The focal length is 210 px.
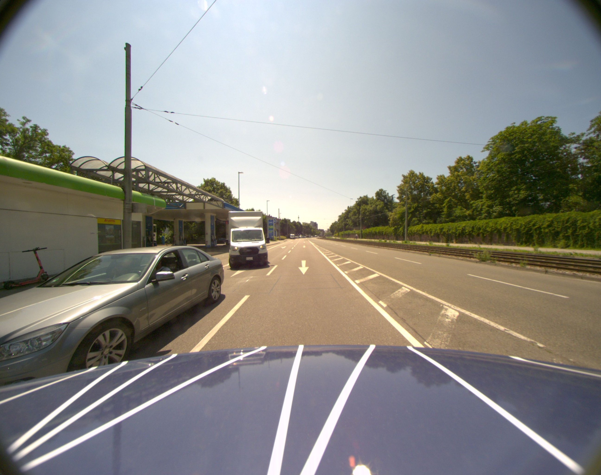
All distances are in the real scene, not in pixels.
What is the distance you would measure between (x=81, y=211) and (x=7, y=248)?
2.77m

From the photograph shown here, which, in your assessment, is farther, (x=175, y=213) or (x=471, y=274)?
(x=175, y=213)

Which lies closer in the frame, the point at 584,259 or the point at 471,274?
the point at 471,274

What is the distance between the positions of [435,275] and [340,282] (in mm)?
4095

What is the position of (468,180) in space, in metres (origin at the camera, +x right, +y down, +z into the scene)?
(27.91, -9.98, 35.32)

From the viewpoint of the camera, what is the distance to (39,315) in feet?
7.70

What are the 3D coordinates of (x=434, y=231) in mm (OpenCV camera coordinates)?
(21089, -1266, 33532)

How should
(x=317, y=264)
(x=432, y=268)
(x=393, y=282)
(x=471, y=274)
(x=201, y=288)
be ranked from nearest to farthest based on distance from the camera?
1. (x=201, y=288)
2. (x=393, y=282)
3. (x=471, y=274)
4. (x=432, y=268)
5. (x=317, y=264)

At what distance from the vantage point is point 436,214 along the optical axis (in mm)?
41256

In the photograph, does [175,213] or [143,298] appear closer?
[143,298]

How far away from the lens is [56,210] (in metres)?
8.40

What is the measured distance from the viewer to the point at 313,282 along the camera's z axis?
7.47 metres

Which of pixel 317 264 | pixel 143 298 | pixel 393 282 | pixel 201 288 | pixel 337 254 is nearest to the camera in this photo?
pixel 143 298

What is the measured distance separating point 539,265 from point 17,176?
21.5m

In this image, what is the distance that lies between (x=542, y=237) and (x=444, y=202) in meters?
21.9

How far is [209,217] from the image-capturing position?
2842 cm

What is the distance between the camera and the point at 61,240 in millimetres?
8578

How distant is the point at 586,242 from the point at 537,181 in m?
12.5

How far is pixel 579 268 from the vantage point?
9366 mm

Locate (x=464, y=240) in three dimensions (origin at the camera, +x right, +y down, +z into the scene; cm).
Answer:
(2156, 3, 2800)

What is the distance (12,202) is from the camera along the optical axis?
7.15 meters

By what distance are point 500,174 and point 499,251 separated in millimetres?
13307

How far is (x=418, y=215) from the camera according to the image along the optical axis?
4192 centimetres
